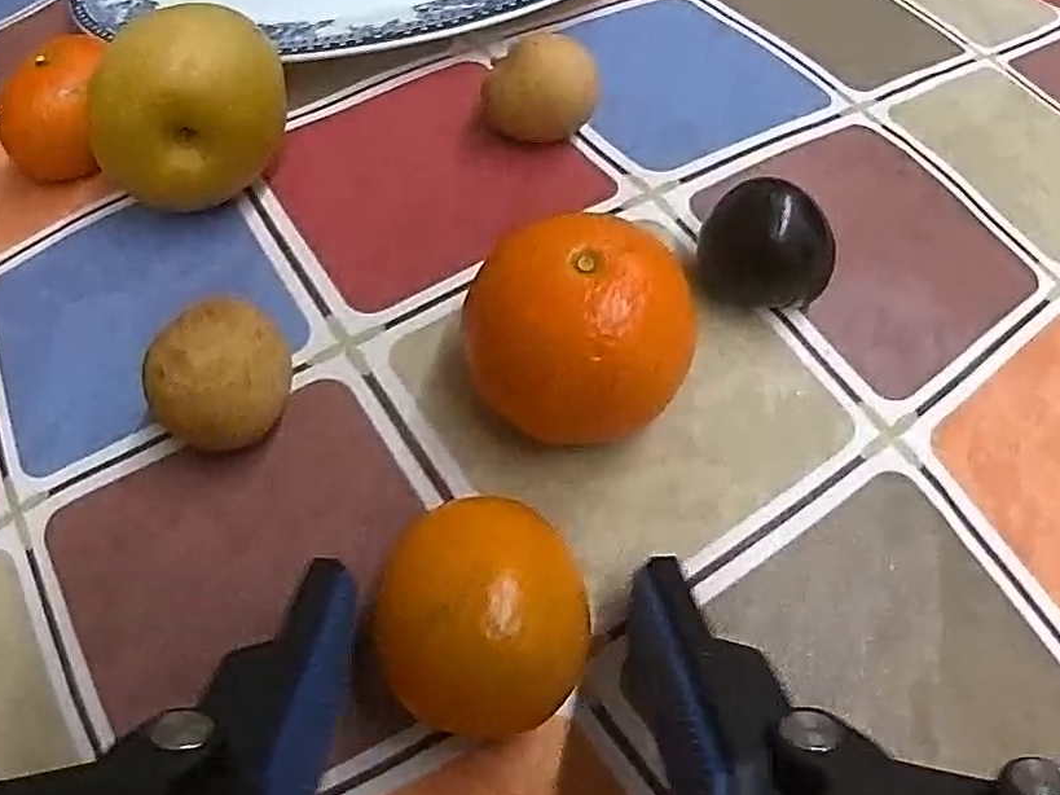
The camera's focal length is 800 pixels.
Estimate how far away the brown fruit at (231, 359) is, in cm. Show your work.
Real span ≈ 2.6 cm
Opposite edges: (174, 434), (265, 316)
Span in the image = √((265 − 174)² + (434 − 316)²) = 149 px
Depth = focal length × real span ÷ span in the image = 800 × 2.6 ÷ 149 = 14.0 cm
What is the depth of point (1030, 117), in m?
0.199
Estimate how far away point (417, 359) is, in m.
0.154
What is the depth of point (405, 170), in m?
0.184
